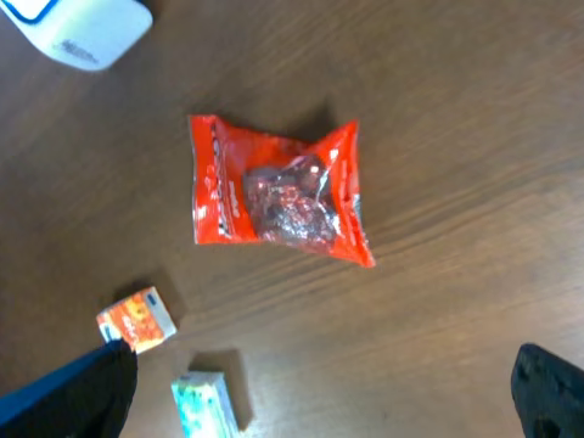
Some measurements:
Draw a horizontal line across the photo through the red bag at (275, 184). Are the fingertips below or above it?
below

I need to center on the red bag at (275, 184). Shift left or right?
left

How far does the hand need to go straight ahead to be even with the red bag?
20 cm

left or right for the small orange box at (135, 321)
left

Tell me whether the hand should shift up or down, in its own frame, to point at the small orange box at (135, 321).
down

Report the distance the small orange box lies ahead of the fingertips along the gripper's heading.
24 cm

